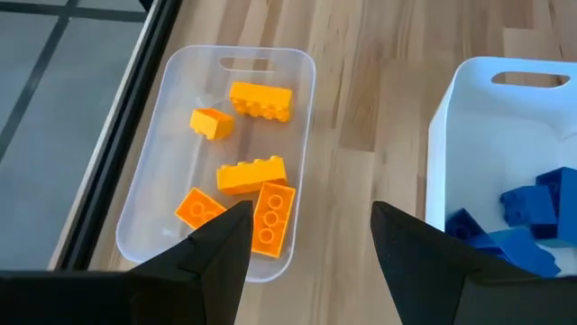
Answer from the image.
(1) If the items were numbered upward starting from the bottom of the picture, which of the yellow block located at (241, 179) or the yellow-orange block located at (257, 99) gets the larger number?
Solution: The yellow-orange block
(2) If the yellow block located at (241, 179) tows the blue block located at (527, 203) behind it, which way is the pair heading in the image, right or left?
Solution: Left
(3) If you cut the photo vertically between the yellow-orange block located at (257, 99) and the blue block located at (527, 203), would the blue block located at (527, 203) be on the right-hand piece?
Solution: Yes
